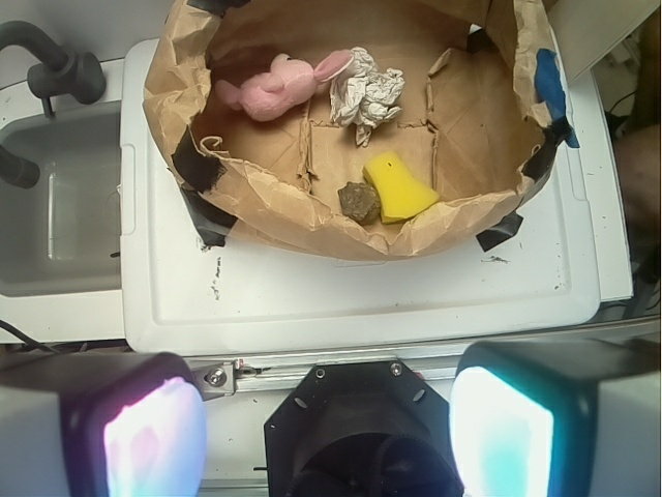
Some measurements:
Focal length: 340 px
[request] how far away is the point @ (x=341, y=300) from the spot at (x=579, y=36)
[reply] 305mm
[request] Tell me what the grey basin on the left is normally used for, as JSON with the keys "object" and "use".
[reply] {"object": "sink", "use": "washing things with water"}
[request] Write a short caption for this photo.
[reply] Paper bag holding a few small objects
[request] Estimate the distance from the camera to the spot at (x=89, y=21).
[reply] 282mm
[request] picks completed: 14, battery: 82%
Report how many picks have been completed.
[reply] 14 picks
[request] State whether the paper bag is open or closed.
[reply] Open
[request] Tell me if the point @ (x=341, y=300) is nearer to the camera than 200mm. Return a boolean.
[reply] false
